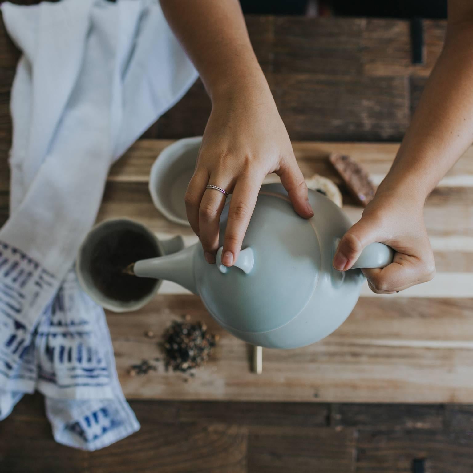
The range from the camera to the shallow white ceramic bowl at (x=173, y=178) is 0.708 m.
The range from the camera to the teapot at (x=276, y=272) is 0.501 m.
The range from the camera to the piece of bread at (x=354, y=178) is 0.709 m.
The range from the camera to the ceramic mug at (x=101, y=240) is 0.663 m.
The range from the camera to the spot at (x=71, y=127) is 0.731 m.
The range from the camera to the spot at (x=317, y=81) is 0.759 m.
